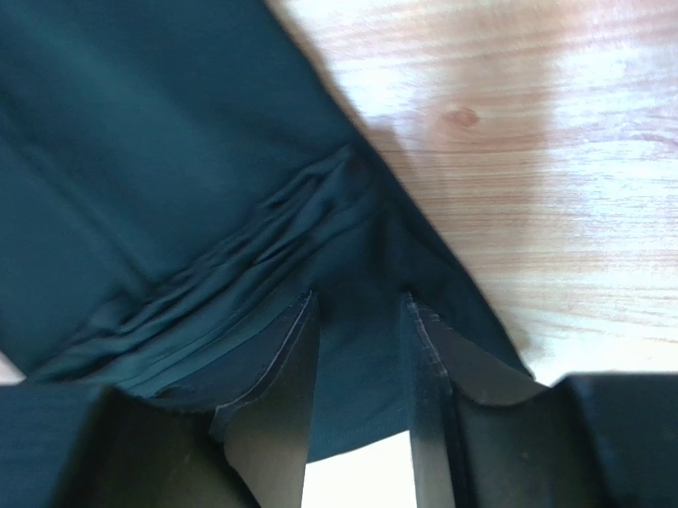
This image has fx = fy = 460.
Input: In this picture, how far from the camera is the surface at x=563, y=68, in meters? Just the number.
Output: 0.111
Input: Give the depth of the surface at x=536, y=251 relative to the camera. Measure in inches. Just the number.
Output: 5.2
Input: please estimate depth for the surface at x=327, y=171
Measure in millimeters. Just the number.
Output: 144
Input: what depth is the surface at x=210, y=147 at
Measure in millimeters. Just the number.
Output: 154
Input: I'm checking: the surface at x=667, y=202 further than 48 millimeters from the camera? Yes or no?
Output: Yes
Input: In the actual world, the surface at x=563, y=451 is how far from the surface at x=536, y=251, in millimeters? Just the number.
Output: 111
